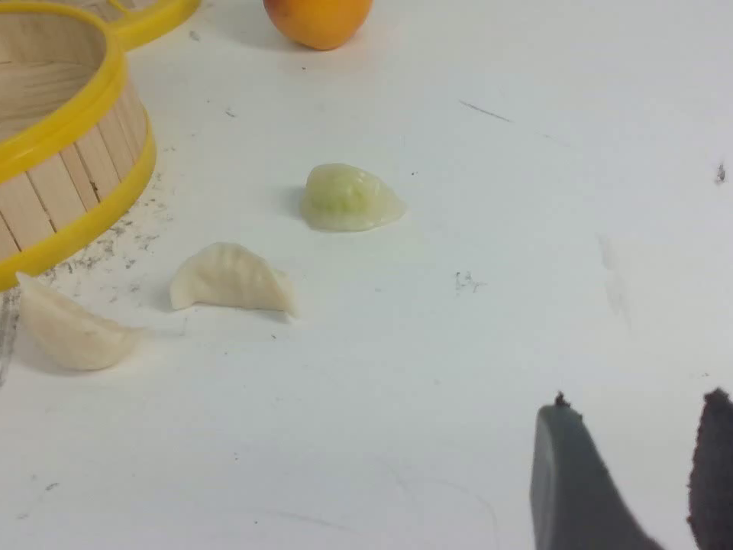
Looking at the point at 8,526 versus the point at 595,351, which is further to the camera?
the point at 595,351

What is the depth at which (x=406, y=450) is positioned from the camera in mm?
254

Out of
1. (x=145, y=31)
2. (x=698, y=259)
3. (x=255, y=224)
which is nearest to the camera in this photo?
(x=698, y=259)

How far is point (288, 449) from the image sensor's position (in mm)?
259

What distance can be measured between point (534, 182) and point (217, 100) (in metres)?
0.224

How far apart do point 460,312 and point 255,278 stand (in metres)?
0.092

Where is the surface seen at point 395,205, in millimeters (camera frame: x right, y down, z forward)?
(15, -36, 360)

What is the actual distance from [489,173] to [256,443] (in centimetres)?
19.9

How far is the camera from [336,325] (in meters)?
0.305

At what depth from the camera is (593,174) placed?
370 millimetres

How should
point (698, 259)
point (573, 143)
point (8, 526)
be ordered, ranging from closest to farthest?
point (8, 526) < point (698, 259) < point (573, 143)

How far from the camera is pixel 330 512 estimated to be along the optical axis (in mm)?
238

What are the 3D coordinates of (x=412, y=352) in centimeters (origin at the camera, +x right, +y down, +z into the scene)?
(1.9, 3.2, 28.9)

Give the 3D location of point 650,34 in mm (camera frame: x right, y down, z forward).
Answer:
(194, -165, 481)

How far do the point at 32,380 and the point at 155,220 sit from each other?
11.1 centimetres

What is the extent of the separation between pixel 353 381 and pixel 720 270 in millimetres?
170

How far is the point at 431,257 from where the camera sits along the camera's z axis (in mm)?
332

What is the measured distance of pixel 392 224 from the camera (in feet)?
1.159

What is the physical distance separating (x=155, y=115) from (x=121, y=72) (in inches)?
3.34

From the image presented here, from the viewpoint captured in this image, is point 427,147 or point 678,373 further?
point 427,147

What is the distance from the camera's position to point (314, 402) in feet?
0.901

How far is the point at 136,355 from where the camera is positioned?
0.302 meters

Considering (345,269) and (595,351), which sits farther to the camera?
(345,269)
